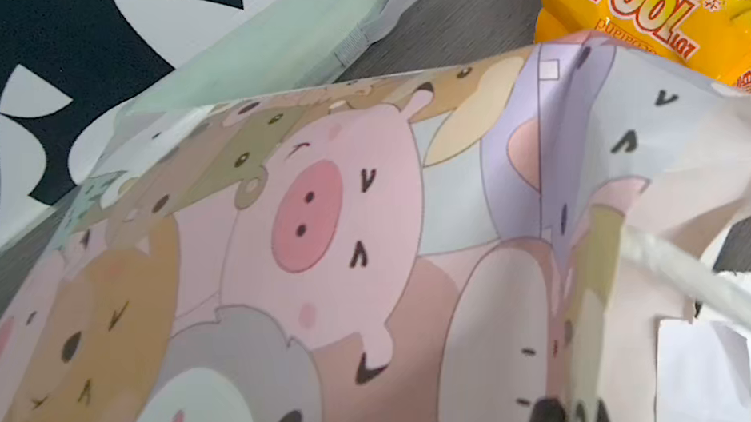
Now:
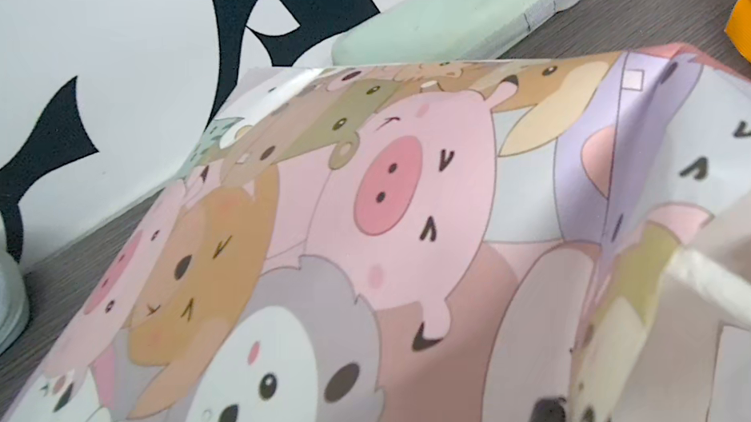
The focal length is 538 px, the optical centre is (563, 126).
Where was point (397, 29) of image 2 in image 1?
[193, 89]
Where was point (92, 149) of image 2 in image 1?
out of view
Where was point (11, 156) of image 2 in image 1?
out of view
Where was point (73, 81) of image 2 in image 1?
out of view
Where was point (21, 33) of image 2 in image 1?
out of view
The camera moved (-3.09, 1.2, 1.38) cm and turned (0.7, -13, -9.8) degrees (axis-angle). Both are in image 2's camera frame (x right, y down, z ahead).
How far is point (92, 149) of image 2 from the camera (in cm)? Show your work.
Same point in image 1: out of view, so can't triangulate
Depth by eye ~ 38.5 cm
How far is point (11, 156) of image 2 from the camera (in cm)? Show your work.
Same point in image 1: out of view, so can't triangulate
Depth by eye ~ 36.2 cm
